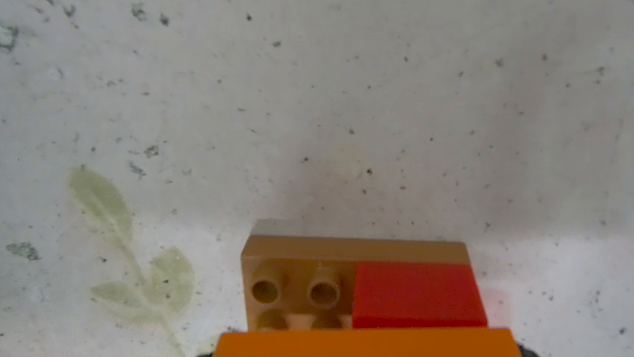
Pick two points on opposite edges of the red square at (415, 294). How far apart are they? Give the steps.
Actual size: about 3.2 cm
Edge pixels: (353, 294), (480, 294)
Size in the image = 480 - 353 = 127 px
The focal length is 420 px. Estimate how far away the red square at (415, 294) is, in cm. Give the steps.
Depth = focal length * actual size / size in the image = 420 * 3.2 / 127 = 10.6 cm
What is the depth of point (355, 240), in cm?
12.3
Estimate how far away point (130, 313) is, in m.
0.136
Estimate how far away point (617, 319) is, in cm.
13.0
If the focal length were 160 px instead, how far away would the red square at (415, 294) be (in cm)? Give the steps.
Depth = focal length * actual size / size in the image = 160 * 3.2 / 127 = 4.0 cm
